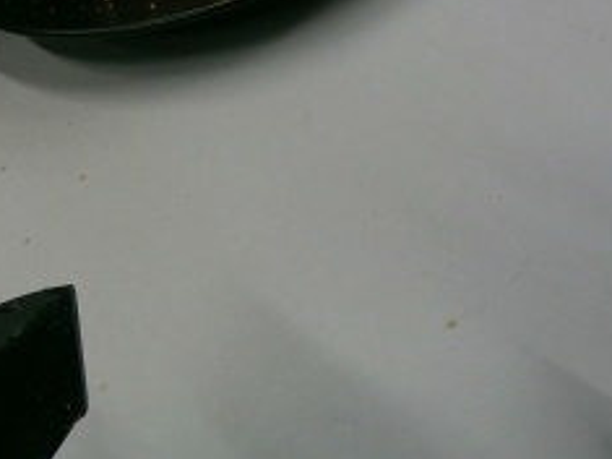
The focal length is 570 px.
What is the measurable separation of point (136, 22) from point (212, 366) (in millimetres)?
114

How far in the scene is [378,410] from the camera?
11.7cm

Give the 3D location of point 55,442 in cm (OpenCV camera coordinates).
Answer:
(-3.5, 3.0, 7.7)

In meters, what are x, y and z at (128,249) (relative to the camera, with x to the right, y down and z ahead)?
(-0.049, 0.005, 0.156)

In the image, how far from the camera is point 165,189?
0.549 ft

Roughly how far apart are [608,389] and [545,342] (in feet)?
0.048

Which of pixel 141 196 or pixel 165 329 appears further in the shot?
pixel 141 196

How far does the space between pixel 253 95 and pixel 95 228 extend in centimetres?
6.5

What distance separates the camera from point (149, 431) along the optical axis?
124 millimetres

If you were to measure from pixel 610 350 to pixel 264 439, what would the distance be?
0.074m

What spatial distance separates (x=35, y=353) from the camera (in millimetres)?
74

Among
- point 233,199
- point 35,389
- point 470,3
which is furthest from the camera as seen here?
point 470,3

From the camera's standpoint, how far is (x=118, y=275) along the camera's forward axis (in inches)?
5.97

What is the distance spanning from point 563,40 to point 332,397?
13.0 centimetres

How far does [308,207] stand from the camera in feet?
0.504

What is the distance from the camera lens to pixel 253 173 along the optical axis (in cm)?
16.5

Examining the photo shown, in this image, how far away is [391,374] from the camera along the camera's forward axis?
4.79 inches

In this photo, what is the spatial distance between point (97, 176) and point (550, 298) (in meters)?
0.133

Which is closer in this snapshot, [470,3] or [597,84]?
[597,84]

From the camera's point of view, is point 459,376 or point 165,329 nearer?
point 459,376

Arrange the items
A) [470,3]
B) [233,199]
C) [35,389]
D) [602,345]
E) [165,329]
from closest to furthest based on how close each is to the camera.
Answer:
[35,389], [602,345], [165,329], [233,199], [470,3]

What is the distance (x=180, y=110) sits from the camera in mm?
188

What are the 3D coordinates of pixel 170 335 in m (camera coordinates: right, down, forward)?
(-0.033, 0.026, 0.137)
